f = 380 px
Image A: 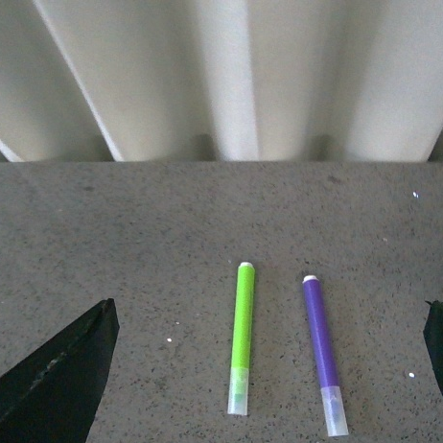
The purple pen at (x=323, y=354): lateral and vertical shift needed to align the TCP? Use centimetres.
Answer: 6.7 centimetres right, 17.3 centimetres down
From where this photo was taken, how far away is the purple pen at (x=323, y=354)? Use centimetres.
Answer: 31.5 centimetres
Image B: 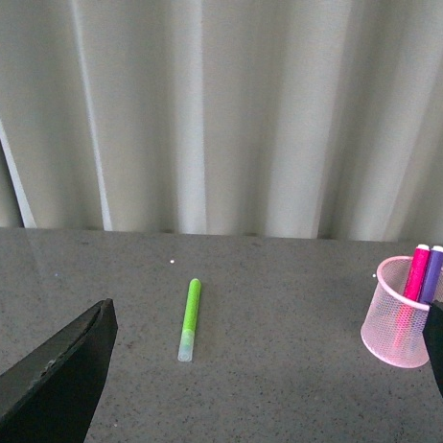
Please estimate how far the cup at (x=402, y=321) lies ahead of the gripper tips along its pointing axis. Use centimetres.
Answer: 22.5 centimetres
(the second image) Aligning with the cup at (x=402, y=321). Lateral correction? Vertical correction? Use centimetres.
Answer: 17.1 centimetres right, 20.9 centimetres down
